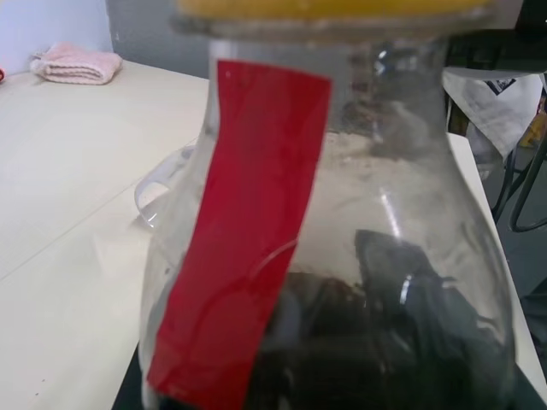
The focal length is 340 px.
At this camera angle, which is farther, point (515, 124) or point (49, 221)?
point (515, 124)

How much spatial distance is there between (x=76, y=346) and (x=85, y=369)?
1.8 cm

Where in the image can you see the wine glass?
(158, 191)

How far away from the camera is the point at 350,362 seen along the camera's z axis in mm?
94

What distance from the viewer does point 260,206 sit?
11.1cm

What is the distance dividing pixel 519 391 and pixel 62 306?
10.25 inches

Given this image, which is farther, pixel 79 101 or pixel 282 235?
pixel 79 101

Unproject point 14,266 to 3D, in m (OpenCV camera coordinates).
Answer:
(-0.200, 0.046, 0.256)

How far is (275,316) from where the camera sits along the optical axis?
3.65 inches

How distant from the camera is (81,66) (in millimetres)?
570

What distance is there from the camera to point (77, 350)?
210mm

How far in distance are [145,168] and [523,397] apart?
385 mm

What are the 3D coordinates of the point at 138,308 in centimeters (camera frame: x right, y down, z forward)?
(-9.7, 7.3, 24.0)

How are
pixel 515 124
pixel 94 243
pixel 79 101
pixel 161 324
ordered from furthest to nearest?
pixel 515 124 → pixel 79 101 → pixel 94 243 → pixel 161 324

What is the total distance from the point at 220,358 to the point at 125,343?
0.151 metres

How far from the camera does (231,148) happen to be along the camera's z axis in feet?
0.389

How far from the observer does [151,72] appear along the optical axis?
67.5 centimetres

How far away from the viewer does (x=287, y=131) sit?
12.4 cm
